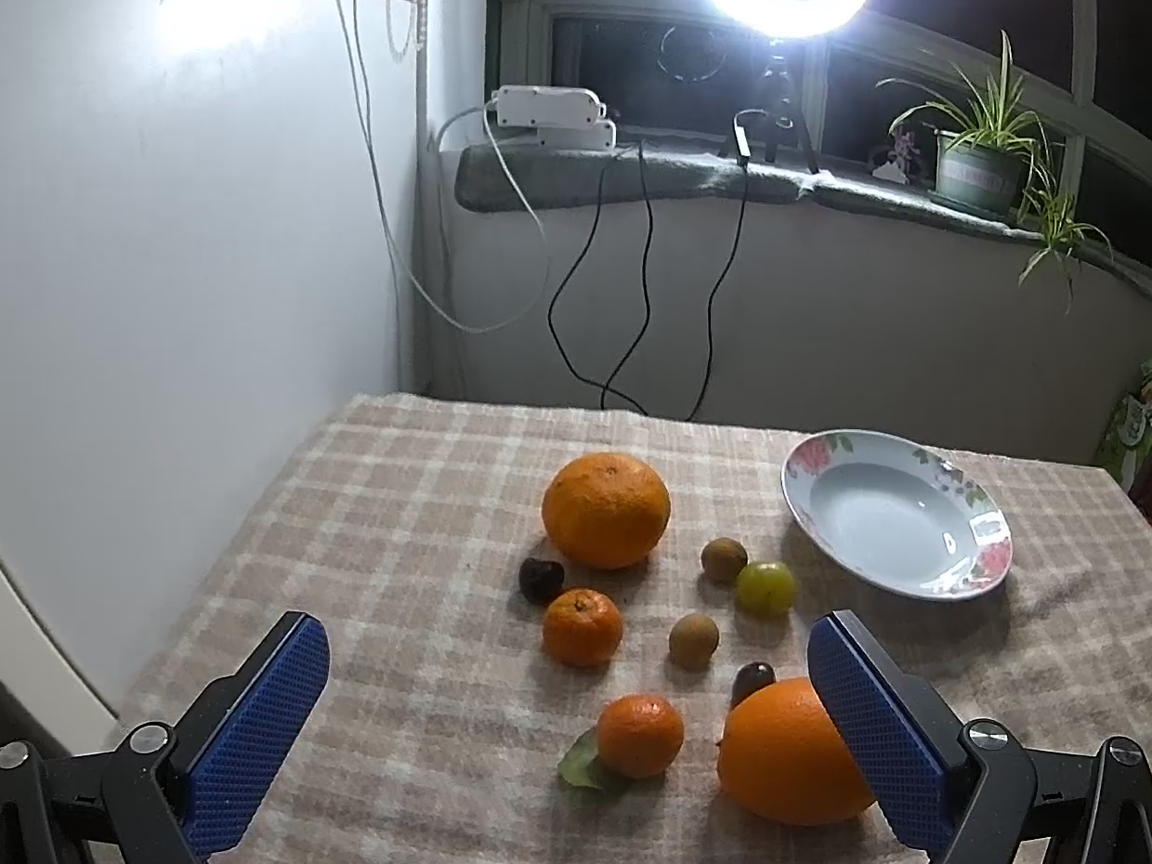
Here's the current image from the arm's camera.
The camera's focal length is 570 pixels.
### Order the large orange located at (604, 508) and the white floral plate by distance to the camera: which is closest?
Out of the large orange located at (604, 508) and the white floral plate, closest to the camera is the large orange.

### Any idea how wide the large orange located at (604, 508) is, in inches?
From the image, the width of the large orange located at (604, 508) is estimated at 2.8 in.

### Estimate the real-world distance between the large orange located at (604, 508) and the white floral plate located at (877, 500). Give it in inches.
The direct distance between the large orange located at (604, 508) and the white floral plate located at (877, 500) works out to 8.7 in.

